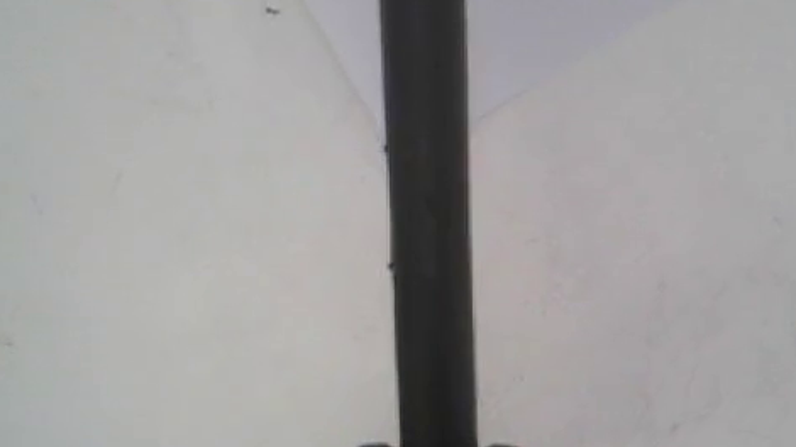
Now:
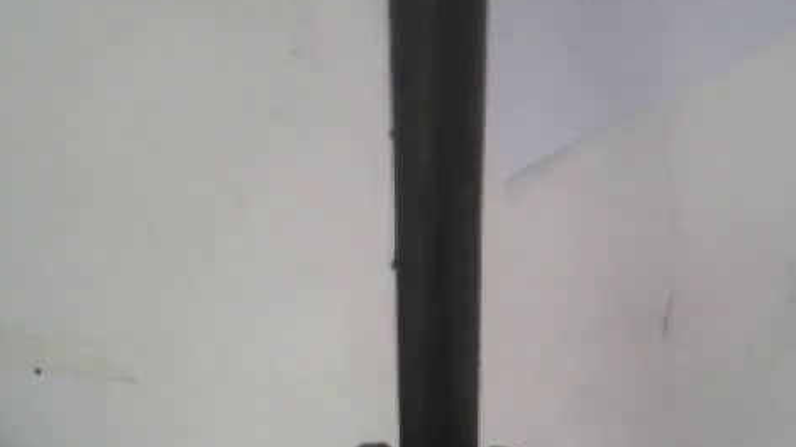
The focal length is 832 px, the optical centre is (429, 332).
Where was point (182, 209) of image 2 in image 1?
[72, 187]
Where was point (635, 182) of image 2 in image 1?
hidden
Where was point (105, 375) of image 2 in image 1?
out of view
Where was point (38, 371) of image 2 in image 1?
out of view
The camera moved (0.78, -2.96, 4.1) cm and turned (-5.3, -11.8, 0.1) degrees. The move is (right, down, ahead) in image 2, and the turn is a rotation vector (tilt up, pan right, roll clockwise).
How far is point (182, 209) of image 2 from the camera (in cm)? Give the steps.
In image 1: (72, 187)
Lens distortion: small
Corrected for the turn = (72, 187) rotated by (5.3, 11.8, -0.1) degrees = (256, 118)
Disparity in y = 118 - 209 = -91 px
Pixels from centre = 118 - 332 = -214 px
Depth = (focal length · move down - pixels from centre · move ahead) / disparity = (832 · (-2.96) - (-214) · 4.1) / (-91) = (-2462.72 - (-877.4)) / (-91) = -1585.32 / (-91) = 17.4 cm
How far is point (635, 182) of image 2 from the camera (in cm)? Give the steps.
In image 1: hidden, so can't triangulate
Depth ≈ 16.2 cm
